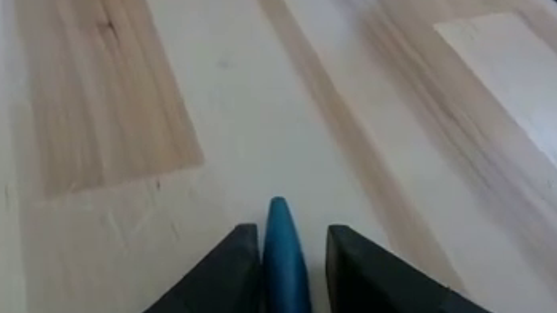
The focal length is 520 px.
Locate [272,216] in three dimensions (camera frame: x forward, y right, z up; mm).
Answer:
(109, -2, -13)

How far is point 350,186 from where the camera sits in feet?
0.422

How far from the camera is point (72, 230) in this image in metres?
0.110

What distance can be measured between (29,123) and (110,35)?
3.7 centimetres

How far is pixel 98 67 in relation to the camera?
0.138 metres

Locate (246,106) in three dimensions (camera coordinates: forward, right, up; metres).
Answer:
(0.139, -0.009, 0.013)

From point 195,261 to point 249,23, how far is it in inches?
3.16

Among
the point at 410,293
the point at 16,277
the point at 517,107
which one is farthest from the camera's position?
the point at 517,107

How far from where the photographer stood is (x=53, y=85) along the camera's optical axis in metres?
0.132

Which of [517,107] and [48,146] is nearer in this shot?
[48,146]

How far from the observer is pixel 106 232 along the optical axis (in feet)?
0.363

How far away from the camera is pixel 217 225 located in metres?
0.116

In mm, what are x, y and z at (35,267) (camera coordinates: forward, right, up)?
(103, -51, -23)

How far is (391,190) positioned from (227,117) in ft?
0.150

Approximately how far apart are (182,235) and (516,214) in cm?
8.2

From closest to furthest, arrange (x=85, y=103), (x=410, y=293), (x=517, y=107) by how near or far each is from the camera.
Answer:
(x=410, y=293) < (x=85, y=103) < (x=517, y=107)

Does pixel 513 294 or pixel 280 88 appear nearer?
pixel 513 294

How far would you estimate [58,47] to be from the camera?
140 mm

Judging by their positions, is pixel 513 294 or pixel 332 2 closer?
pixel 513 294

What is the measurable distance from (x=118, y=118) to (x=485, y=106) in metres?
0.103

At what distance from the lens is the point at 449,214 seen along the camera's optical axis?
12.9cm

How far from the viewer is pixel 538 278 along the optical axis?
0.400 feet
